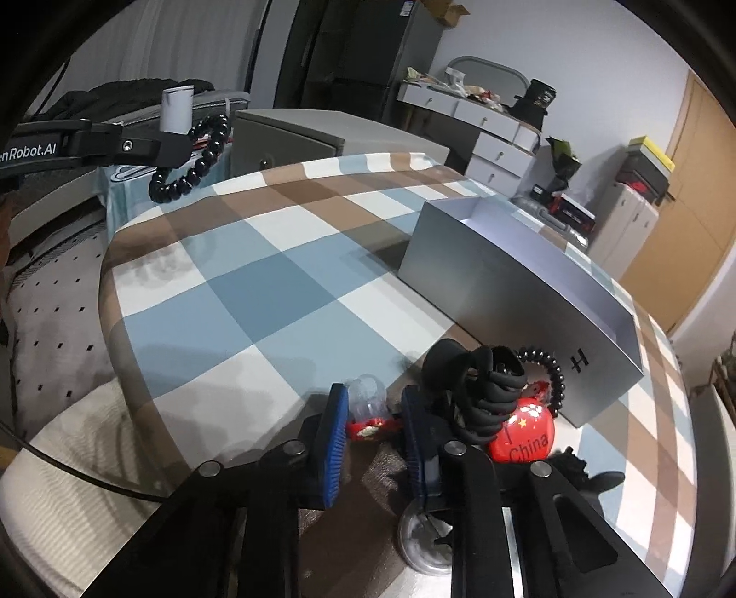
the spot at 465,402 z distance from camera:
115 mm.
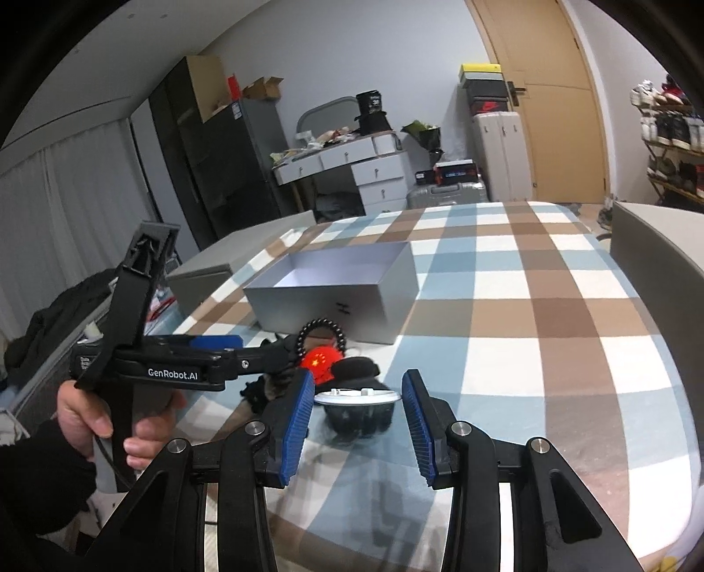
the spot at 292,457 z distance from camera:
72 mm.
